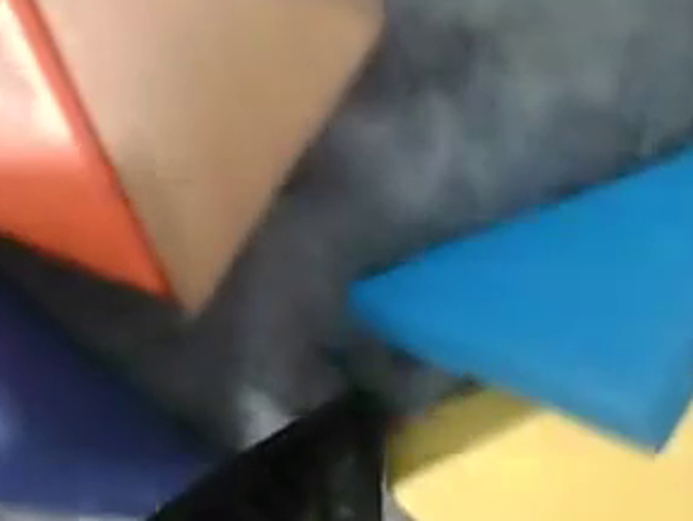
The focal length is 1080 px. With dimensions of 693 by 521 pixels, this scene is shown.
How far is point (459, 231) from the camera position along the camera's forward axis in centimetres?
10.2

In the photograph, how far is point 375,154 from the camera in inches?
3.84

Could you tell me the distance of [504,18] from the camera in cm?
8.9

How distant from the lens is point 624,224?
0.092 m

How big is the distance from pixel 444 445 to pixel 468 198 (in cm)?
2.5

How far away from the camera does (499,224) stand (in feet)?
0.324

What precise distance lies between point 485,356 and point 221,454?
0.131ft

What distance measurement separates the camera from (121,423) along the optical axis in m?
0.103

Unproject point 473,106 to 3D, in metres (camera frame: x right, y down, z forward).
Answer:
(0.011, -0.013, 0.094)

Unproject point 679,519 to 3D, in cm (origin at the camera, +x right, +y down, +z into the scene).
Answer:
(3.3, 2.6, 10.6)

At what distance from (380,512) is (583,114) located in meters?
0.046

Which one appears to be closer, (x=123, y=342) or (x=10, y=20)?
(x=10, y=20)

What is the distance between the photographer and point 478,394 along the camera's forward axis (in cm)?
11.1

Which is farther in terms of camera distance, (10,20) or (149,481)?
(149,481)

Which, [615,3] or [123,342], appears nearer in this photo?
[615,3]

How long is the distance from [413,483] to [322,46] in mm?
45

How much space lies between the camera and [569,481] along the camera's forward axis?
0.104 metres

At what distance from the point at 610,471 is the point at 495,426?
1.2cm

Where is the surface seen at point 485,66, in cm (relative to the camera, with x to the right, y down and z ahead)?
(1.2, -1.7, 9.2)

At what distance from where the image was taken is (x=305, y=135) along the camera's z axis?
89 millimetres

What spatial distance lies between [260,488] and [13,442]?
0.092 ft
